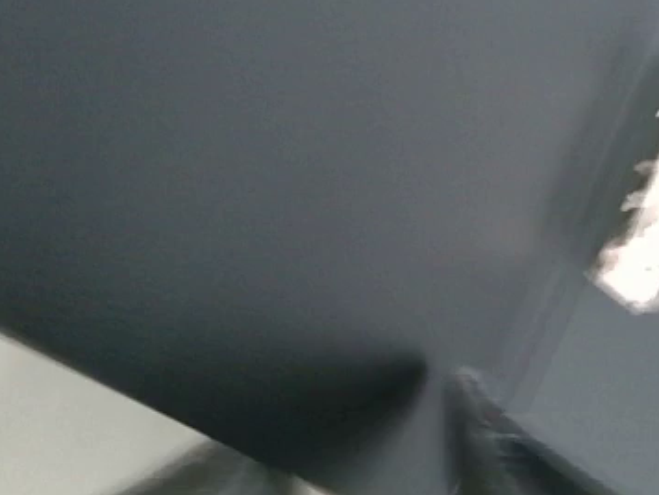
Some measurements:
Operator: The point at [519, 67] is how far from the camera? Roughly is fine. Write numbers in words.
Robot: Two hundred seventeen millimetres
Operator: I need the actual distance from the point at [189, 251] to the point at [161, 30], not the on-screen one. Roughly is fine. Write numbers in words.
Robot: Fifty-two millimetres
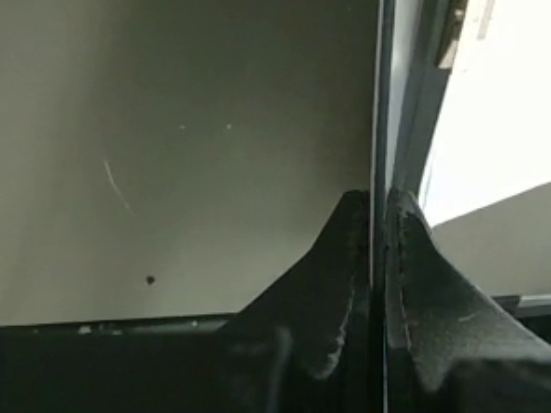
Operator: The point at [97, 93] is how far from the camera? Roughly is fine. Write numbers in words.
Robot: Two hundred sixty-seven millimetres
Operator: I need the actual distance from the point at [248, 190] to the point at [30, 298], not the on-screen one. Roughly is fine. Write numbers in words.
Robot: Ninety-eight millimetres
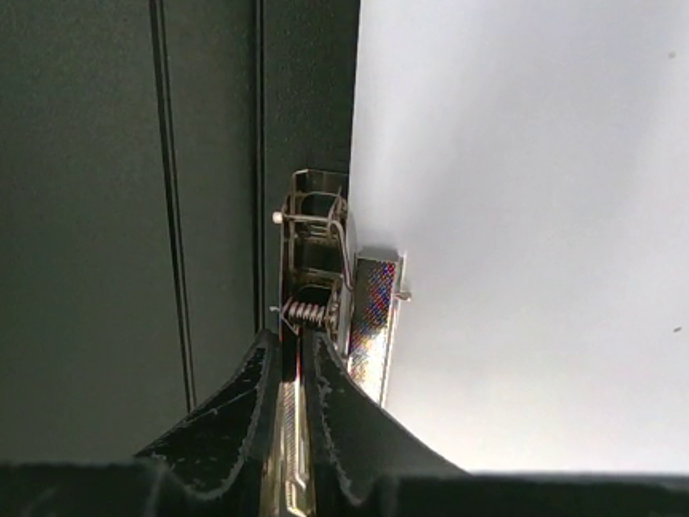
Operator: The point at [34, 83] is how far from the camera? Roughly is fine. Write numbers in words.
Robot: One hundred eighty-two millimetres
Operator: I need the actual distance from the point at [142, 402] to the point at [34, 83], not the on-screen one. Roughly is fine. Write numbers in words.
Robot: One hundred twenty-three millimetres
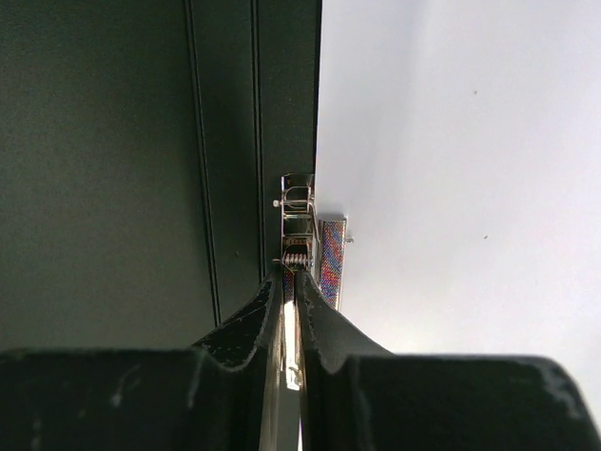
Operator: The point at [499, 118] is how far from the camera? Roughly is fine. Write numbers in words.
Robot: One hundred forty-one millimetres
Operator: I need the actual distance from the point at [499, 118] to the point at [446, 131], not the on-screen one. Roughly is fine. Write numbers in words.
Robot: Twenty-two millimetres
